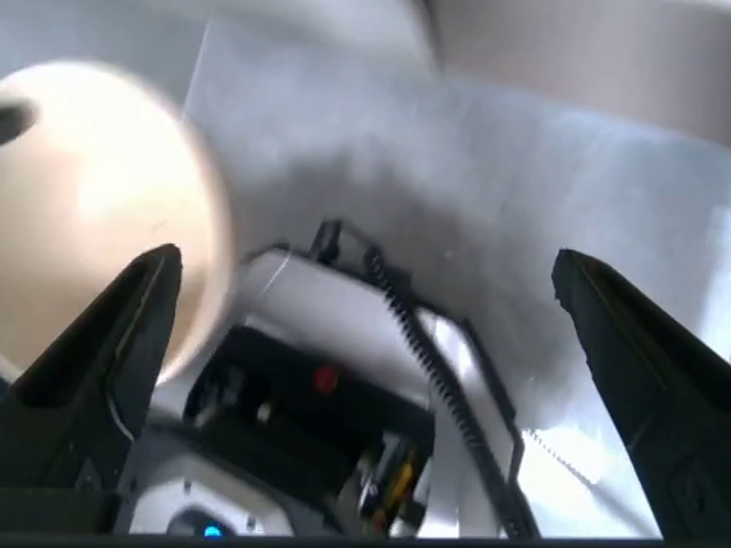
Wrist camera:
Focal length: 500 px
- measured depth of the surface at column 383, row 468 (cm): 68.0
- the surface at column 390, row 344 to the surface at column 383, row 468 straight line (cm): 22.7
- the surface at column 510, row 113-the surface at column 675, row 117 closer to camera: surface at column 675, row 117
- the surface at column 457, row 291 z-depth (cm): 77.1
- sensor-to-surface at column 390, row 344 distance (cm): 55.1
